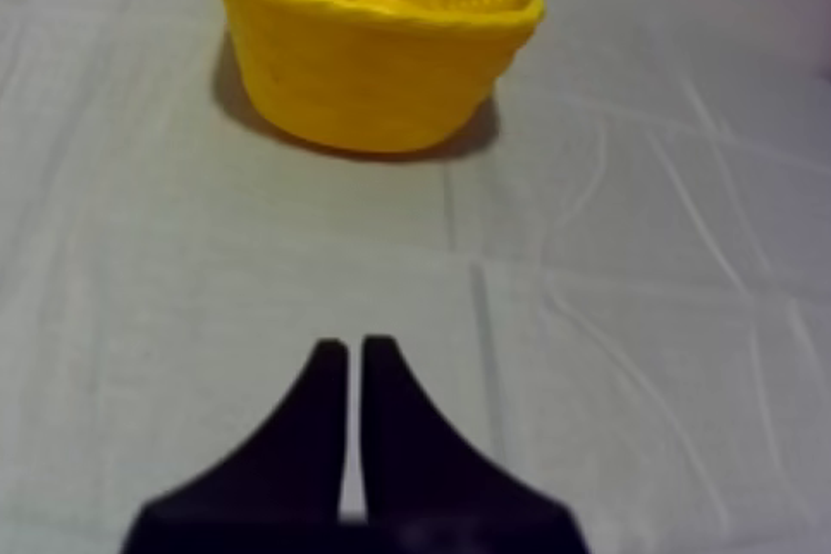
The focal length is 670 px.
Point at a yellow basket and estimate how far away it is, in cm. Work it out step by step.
Position in the image: (367, 74)
Edge pixels: (229, 33), (532, 33)
Size in the image = 532 − 229 = 303 px
Actual size ≈ 16.0 cm
Distance = focal length × actual size ÷ size in the image = 670 × 16.0 ÷ 303 = 35.4 cm
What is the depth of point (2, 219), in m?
0.300
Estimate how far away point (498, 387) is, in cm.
30.4
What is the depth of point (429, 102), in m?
0.351
